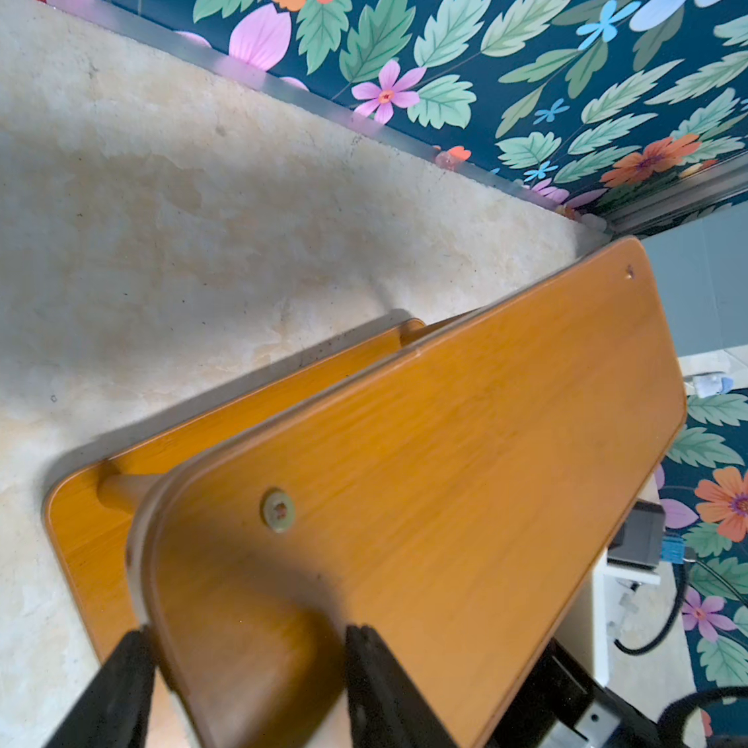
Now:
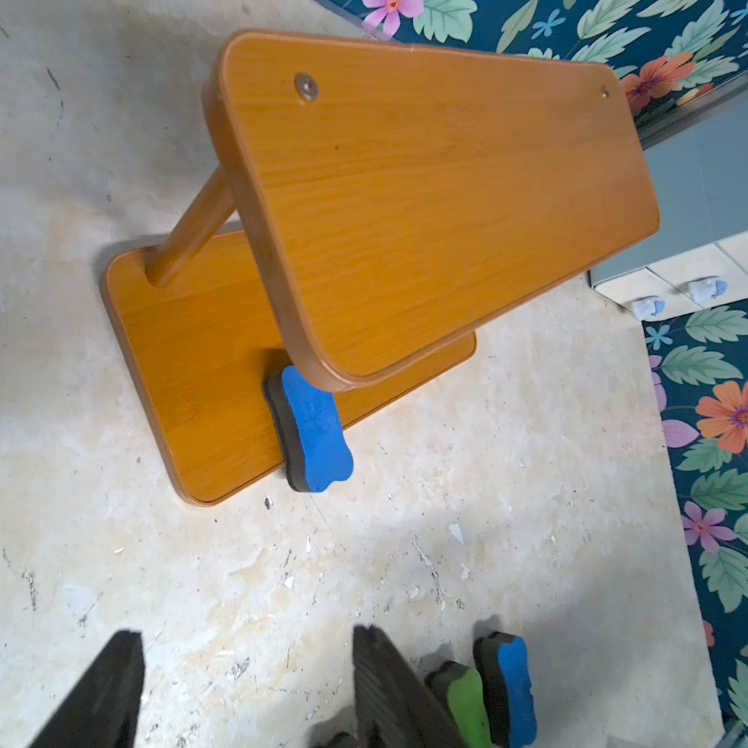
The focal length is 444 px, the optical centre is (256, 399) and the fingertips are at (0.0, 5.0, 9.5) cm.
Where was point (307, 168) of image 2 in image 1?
[276, 639]
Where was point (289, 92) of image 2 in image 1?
[252, 533]
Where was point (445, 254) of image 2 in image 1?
[460, 637]
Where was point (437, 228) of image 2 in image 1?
[449, 605]
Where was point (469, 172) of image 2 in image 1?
[488, 489]
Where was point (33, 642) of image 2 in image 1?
out of view
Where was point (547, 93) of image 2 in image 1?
[572, 313]
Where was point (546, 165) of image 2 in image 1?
[573, 414]
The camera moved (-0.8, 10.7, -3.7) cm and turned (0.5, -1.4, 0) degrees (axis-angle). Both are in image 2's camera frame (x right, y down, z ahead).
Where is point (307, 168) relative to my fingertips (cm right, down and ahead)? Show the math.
Same point in image 1: (276, 639)
Lens distortion: small
With the camera's turn undone = (276, 639) rotated by (-0.5, 1.4, 0) degrees = (287, 644)
Shift in y = 644 - 168 = 476 px
Pixels from centre = 644 - 399 = 245 px
Depth = (focal length · move down - pixels from centre · move ahead) / shift = (444 · 10.7 - 245 · (-3.7)) / 476 = (4750.8 - (-906.5)) / 476 = 5657.3 / 476 = 11.9 cm
Right of the camera ≈ 1.4 cm
Down from the camera ≈ -5.8 cm
From the fingertips = (right, down, depth) - fingertips = (1.4, -5.8, 11.9) - (0.0, 5.0, 9.5) = (1.4, -10.8, 2.4) cm
Between the fingers? no
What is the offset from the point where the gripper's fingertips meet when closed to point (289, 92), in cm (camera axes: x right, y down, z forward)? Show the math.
Same point in image 1: (252, 533)
Lens distortion: small
With the camera's turn undone = (252, 533) rotated by (-0.5, 1.4, 0) degrees = (263, 537)
Shift in y = 537 - 92 = 445 px
Pixels from centre = 537 - 399 = 138 px
Depth = (focal length · move down - pixels from centre · move ahead) / shift = (444 · 10.7 - 138 · (-3.7)) / 445 = (4750.8 - (-510.6)) / 445 = 5261.4 / 445 = 11.8 cm
Right of the camera ≈ 0.9 cm
Down from the camera ≈ -7.7 cm
From the fingertips = (right, down, depth) - fingertips = (0.9, -7.7, 11.8) - (0.0, 5.0, 9.5) = (0.9, -12.7, 2.3) cm
Between the fingers? no
